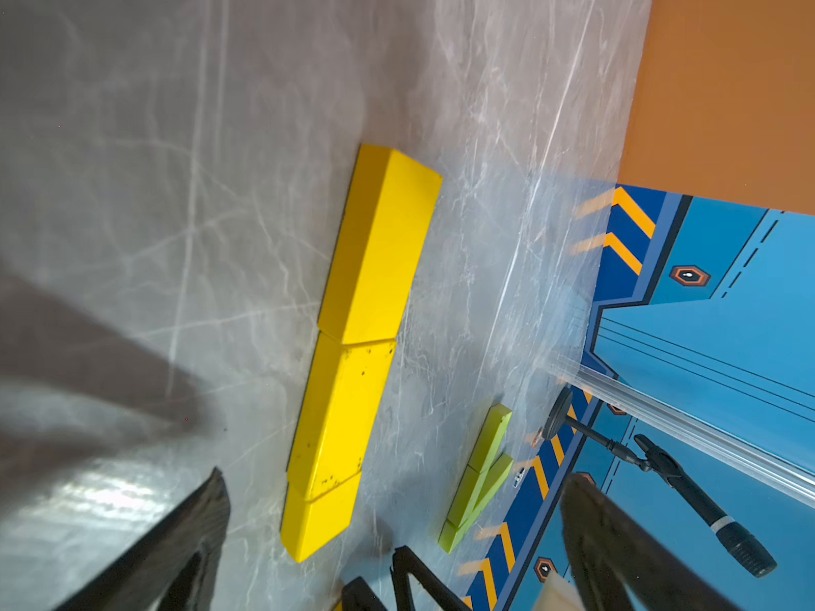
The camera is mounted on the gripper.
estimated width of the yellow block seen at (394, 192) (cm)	3.0
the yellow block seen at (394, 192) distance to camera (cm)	10.6
